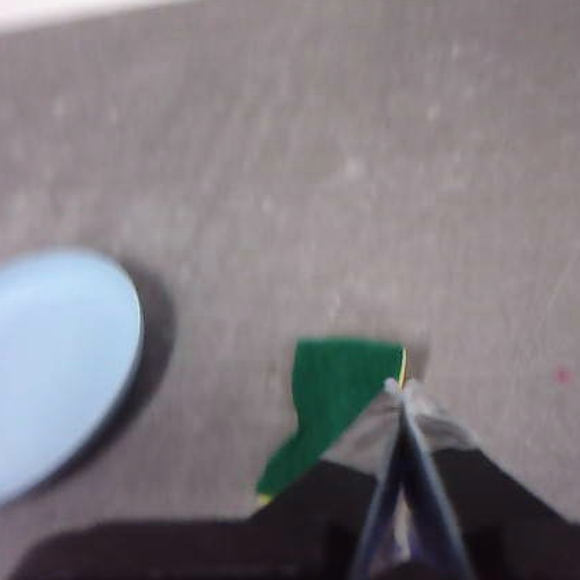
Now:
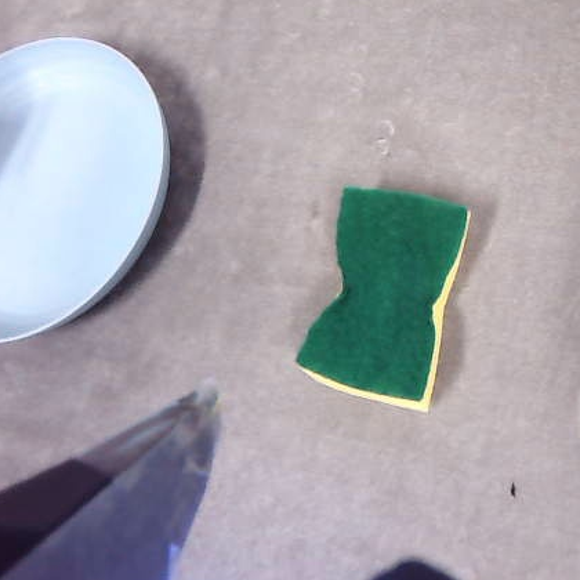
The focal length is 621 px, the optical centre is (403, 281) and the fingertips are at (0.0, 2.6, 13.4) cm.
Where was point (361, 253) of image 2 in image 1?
[314, 393]
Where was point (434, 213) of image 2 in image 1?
[376, 351]
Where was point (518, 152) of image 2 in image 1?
[443, 309]
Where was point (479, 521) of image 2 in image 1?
out of view
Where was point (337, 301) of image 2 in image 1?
[293, 437]
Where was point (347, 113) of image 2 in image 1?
[300, 294]
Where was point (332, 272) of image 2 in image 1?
[287, 417]
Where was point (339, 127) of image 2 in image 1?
[293, 305]
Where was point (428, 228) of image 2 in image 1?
[371, 363]
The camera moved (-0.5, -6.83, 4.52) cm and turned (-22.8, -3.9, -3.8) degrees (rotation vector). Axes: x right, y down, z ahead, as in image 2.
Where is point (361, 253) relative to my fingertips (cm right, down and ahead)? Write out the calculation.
Match in image 1: (314, 393)
Lens distortion: small
Without the rotation = (314, 393) rotated by (22.8, 3.9, 3.8) degrees = (358, 138)
Shift in y = 138 - 253 = -115 px
Pixels from centre = 138 - 281 = -143 px
Depth = (focal length * move down - pixels from centre * move ahead) / shift = (621 * (-6.83) - (-143) * 4.52) / (-115) = (-4241.43 - (-646.36)) / (-115) = -3595.07 / (-115) = 31.3 cm
Right of the camera = (x - centre x) * depth / focal length = (361 - 403) * 31.3 / 621 = -2.1 cm
Down from the camera = (y - centre y) * depth / focal length = (253 - 281) * 31.3 / 621 = -1.4 cm
From the fingertips = (right, down, depth) - fingertips = (-2.1, -1.4, 31.3) - (0.0, 2.6, 13.4) = (-2.1, -4.0, 17.9) cm
Would the fingertips close on that exact spot? no
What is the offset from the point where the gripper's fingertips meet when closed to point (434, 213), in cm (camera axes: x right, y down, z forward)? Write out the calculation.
Match in image 1: (376, 351)
Lens distortion: small
Without the rotation = (376, 351) rotated by (22.8, 3.9, 3.8) degrees = (422, 98)
Shift in y = 98 - 213 = -115 px
Pixels from centre = 98 - 281 = -183 px
Depth = (focal length * move down - pixels from centre * move ahead) / shift = (621 * (-6.83) - (-183) * 4.52) / (-115) = (-4241.43 - (-827.16)) / (-115) = -3414.27 / (-115) = 29.7 cm
Right of the camera = (x - centre x) * depth / focal length = (434 - 403) * 29.7 / 621 = 1.5 cm
Down from the camera = (y - centre y) * depth / focal length = (213 - 281) * 29.7 / 621 = -3.3 cm
From the fingertips = (right, down, depth) - fingertips = (1.5, -3.3, 29.7) - (0.0, 2.6, 13.4) = (1.5, -5.9, 16.3) cm
Would the fingertips close on that exact spot? no
